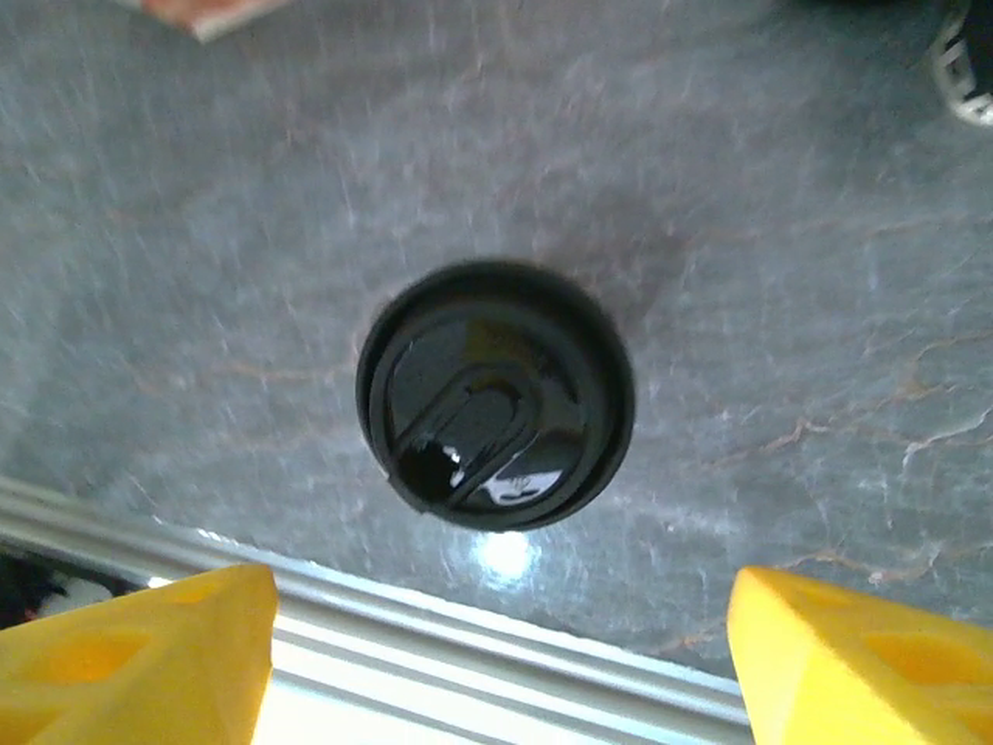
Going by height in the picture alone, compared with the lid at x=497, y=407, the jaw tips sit lower.
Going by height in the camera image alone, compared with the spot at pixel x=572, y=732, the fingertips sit higher.
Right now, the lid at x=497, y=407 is 9.2 cm from the gripper tips.
